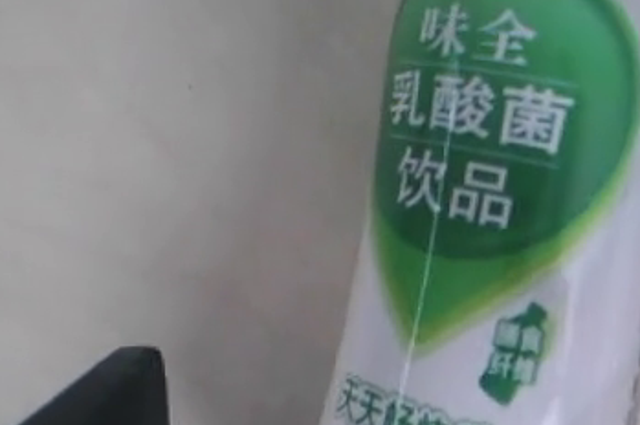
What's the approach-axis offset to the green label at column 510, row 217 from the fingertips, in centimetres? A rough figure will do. 3 centimetres
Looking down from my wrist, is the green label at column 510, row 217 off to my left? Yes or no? no
